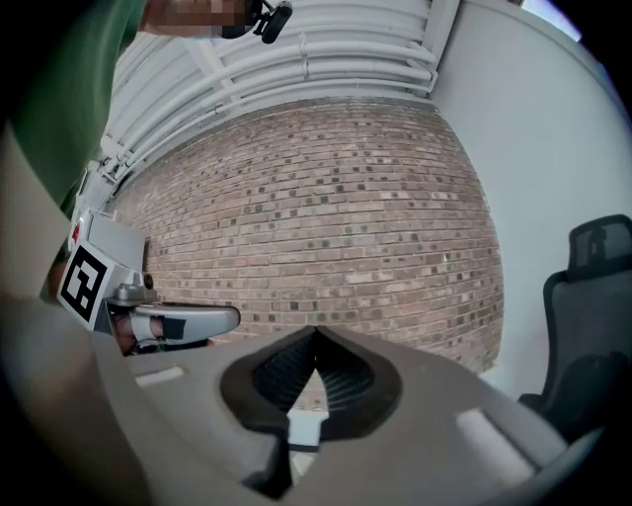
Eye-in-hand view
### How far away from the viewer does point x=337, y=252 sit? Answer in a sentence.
From the viewpoint of this photo, point x=337, y=252 is 687 mm away.

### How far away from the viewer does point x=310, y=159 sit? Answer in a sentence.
From the viewpoint of this photo, point x=310, y=159 is 782 mm away.

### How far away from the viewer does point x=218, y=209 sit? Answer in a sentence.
From the viewpoint of this photo, point x=218, y=209 is 800 mm away.

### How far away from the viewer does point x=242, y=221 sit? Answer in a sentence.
From the viewpoint of this photo, point x=242, y=221 is 765 mm away.

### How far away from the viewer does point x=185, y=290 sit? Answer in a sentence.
From the viewpoint of this photo, point x=185, y=290 is 750 mm away.

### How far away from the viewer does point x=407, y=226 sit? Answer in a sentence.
From the viewpoint of this photo, point x=407, y=226 is 671 mm away.

